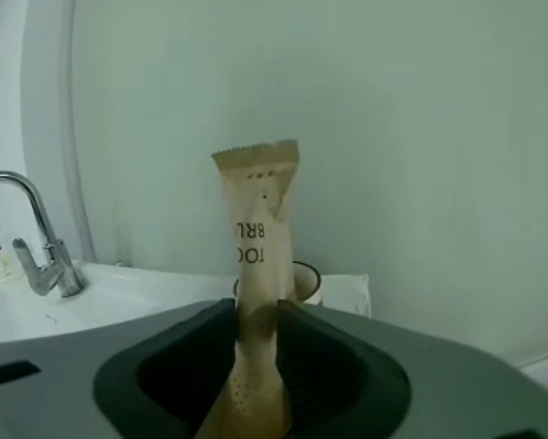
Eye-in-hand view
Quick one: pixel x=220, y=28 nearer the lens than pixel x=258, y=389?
no

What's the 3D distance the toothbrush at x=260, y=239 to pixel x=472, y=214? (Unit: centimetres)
38.7 centimeters

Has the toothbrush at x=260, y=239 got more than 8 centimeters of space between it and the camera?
yes

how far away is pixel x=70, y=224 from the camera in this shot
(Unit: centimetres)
55.1 centimeters

